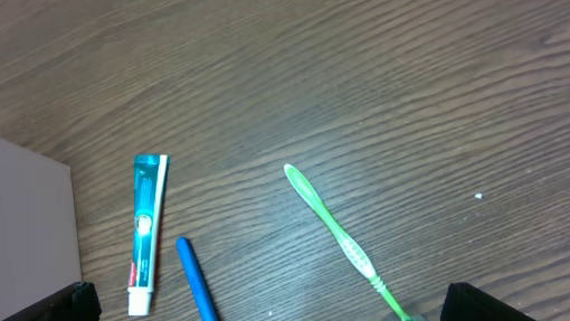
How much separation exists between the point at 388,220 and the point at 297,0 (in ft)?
0.811

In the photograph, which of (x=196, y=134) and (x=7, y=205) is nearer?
(x=7, y=205)

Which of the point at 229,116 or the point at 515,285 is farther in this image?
the point at 229,116

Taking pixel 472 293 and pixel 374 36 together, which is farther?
pixel 374 36

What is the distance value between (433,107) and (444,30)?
8.1 centimetres

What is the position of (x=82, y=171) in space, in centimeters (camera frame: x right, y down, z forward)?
(-21.1, 1.2, 36.4)

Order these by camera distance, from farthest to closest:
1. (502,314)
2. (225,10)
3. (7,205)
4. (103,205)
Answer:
(225,10) > (103,205) > (7,205) > (502,314)

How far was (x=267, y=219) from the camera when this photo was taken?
0.319 meters

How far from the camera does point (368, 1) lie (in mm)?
376

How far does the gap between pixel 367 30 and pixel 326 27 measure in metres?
0.040

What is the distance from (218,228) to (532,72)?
307 millimetres

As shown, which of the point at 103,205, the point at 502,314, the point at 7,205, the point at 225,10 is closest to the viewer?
the point at 502,314

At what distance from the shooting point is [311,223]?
0.312 meters

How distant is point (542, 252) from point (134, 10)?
46.9 cm

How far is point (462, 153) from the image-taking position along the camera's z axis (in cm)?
31.2

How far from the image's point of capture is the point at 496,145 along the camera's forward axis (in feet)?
1.018

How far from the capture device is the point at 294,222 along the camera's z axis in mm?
315

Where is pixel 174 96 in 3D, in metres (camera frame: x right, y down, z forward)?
(-0.116, -0.067, 0.376)

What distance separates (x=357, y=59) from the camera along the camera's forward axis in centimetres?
35.7

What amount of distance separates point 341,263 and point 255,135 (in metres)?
0.140

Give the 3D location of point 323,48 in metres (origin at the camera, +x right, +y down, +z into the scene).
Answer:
(0.038, -0.111, 0.367)

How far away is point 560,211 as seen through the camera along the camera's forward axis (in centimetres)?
28.7

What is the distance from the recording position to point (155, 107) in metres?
0.375
